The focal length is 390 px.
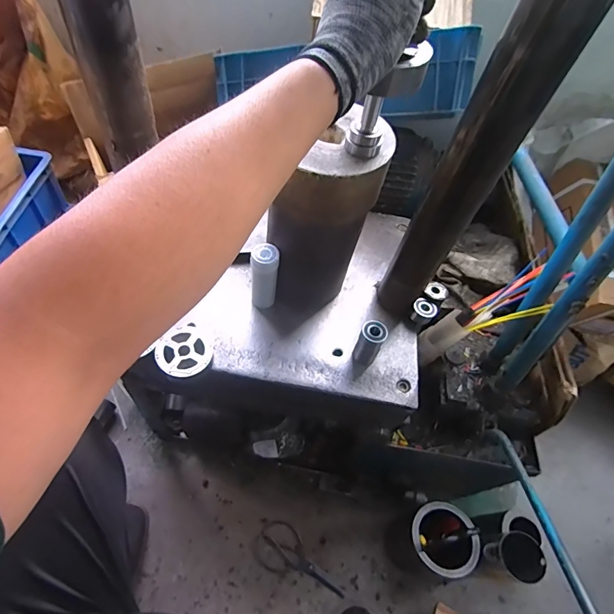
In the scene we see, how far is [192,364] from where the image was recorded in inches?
20.46

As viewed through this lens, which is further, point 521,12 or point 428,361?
point 428,361

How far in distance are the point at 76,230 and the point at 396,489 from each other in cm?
86.2

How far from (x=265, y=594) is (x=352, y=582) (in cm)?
18.2

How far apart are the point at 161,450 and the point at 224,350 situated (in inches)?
18.97

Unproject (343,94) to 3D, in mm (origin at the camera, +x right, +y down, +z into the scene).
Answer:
(24, -155, 296)

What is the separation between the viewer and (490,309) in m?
0.64

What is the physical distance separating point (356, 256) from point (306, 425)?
40.1 cm

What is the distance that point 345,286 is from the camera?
66.5 cm

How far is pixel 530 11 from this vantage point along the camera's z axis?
334 millimetres

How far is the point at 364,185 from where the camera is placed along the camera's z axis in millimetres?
440

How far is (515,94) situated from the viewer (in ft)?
1.21

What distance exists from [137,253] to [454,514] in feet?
2.54

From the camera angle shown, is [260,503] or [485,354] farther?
[260,503]

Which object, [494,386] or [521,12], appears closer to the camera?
[521,12]

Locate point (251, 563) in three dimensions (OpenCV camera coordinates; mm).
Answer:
(-122, 546, 796)

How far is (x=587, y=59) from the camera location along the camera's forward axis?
94.7cm

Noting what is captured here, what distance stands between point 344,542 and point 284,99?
881mm

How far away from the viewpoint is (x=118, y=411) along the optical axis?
91.6cm

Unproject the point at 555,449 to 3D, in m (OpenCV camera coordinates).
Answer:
(0.606, 0.357, 1.023)

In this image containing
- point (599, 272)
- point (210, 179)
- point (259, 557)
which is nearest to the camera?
point (210, 179)

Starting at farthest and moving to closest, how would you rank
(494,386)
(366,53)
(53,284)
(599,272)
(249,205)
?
(494,386)
(599,272)
(366,53)
(249,205)
(53,284)

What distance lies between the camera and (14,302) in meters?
0.17
